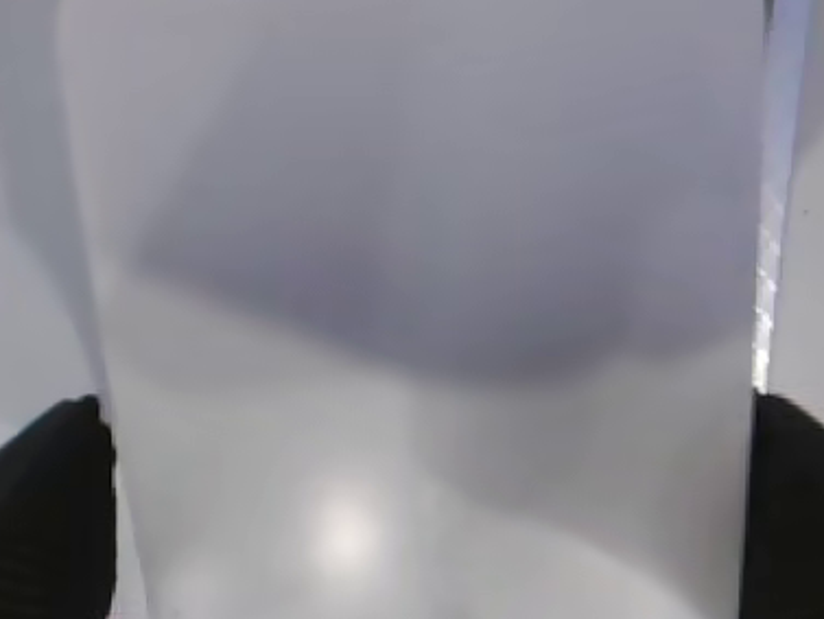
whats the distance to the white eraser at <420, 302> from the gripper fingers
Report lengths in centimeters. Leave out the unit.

3.0

